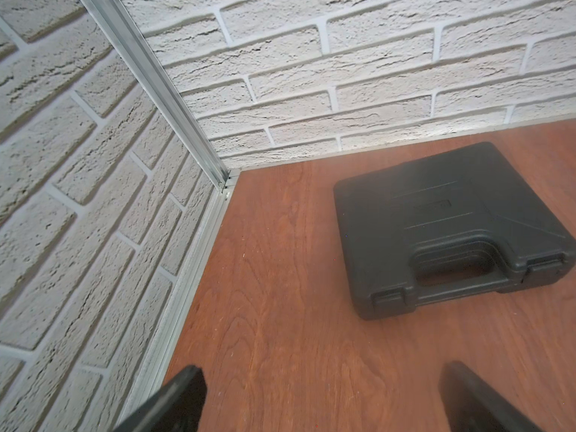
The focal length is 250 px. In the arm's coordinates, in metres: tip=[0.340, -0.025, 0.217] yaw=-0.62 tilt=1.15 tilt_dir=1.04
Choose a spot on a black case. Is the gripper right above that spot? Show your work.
Black case: at (450, 230)
Going straight down, the gripper lands at: (367, 416)
Gap right in the image ≈ 0.114 m
Gap up in the image ≈ 0.157 m
Image right, in the arm's axes = (cos(yaw), sin(yaw)) = (cos(-0.62), sin(-0.62)) = (0.814, -0.581)
Image up, in the arm's axes = (-sin(yaw), cos(yaw)) = (0.581, 0.814)
Move = gap right × image right + gap up × image up = 0.114 × (0.814, -0.581) + 0.157 × (0.581, 0.814) = (0.184, 0.062) m
New position = tip + move = (0.340, -0.025) + (0.184, 0.062) = (0.524, 0.037) m
Distance to move = √(0.184² + 0.062²) = 0.194 m
Lined up (within 0.02 m)? 0.194 ≥ 0.02, so no
